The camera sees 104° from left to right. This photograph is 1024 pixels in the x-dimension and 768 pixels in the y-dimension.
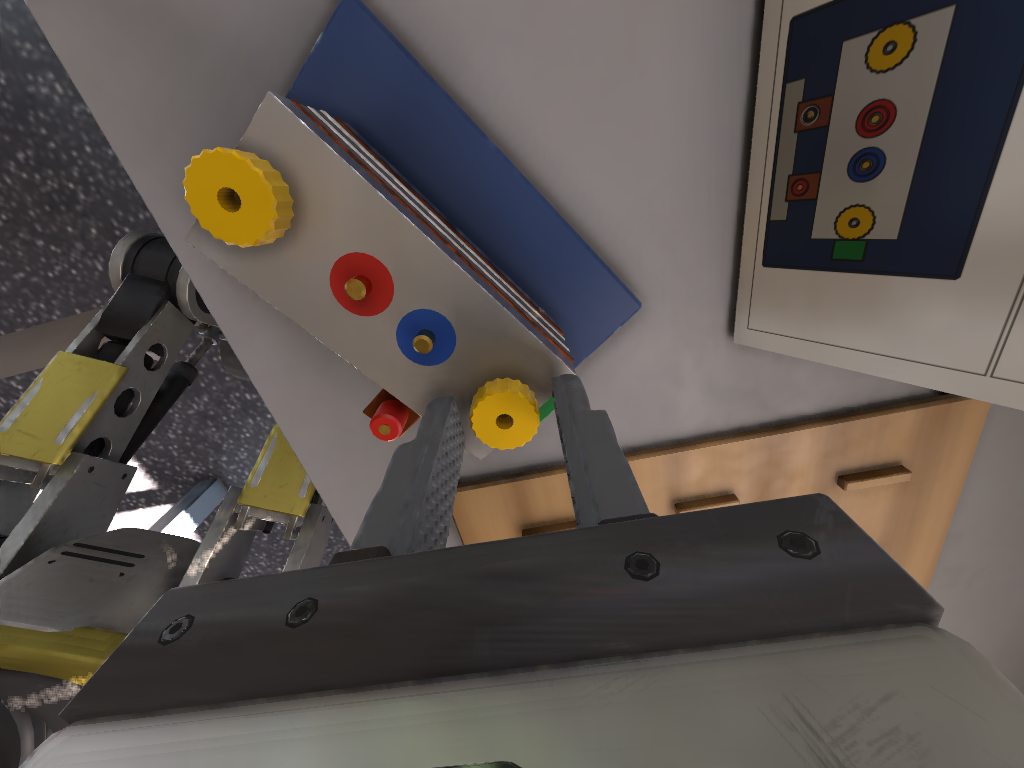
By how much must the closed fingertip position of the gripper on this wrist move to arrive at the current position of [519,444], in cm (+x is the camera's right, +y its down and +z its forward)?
(0.5, 1.3, -0.4)

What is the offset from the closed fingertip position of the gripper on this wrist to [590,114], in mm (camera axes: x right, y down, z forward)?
(37, -131, 28)

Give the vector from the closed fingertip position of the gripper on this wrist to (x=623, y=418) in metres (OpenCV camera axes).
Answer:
(0.072, 0.012, 0.097)

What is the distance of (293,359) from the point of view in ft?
0.758

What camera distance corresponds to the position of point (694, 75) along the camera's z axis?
174 mm

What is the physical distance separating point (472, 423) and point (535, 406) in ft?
0.078

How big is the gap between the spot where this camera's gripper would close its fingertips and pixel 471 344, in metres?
0.028

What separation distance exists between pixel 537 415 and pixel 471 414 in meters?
0.024

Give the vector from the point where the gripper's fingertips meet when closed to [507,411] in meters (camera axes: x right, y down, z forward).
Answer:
(0.000, 0.000, -0.010)

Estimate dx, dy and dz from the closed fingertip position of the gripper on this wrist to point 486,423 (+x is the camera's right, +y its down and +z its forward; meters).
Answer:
(-0.007, 0.005, -0.008)

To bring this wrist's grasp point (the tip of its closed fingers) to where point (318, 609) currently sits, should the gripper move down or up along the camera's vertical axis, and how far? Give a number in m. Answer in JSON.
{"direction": "down", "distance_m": 0.024}

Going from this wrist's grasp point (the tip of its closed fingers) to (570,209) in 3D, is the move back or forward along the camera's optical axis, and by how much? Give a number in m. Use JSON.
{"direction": "forward", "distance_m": 0.045}

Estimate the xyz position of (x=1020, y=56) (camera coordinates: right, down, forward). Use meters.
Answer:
(0.146, -0.094, 0.114)

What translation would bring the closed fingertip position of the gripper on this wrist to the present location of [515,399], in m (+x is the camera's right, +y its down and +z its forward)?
(0.003, -0.004, -0.012)

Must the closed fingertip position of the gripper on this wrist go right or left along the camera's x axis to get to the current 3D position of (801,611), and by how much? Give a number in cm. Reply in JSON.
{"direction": "right", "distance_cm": 3.5}

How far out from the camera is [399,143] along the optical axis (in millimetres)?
172

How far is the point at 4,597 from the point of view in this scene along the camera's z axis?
31.4 centimetres

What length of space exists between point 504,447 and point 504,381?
25 millimetres

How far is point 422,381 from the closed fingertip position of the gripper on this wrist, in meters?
0.034

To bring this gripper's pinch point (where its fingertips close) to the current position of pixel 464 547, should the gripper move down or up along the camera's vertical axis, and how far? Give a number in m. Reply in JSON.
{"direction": "down", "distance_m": 0.017}
